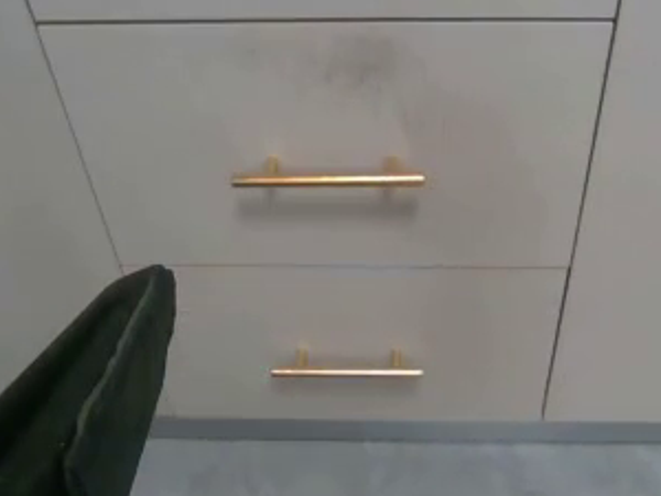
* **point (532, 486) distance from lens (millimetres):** 809
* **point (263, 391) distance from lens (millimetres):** 806
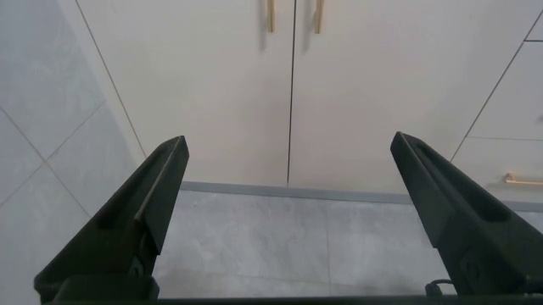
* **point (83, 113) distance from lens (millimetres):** 576
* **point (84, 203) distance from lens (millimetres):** 593
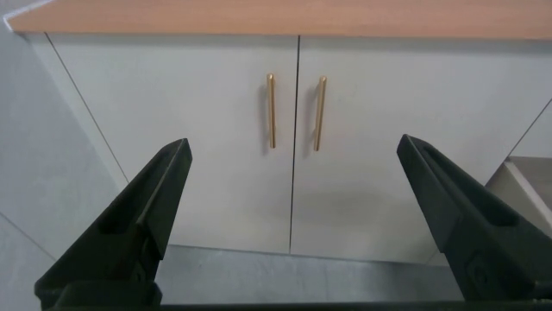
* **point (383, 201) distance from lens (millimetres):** 673
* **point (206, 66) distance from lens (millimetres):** 448
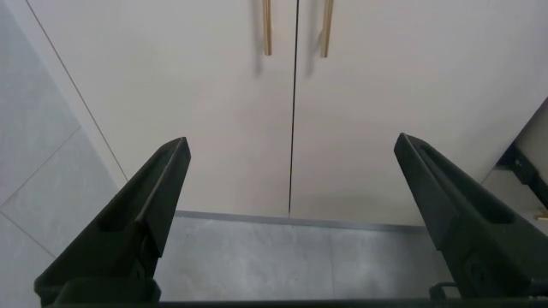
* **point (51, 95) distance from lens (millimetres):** 492
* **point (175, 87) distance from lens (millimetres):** 489
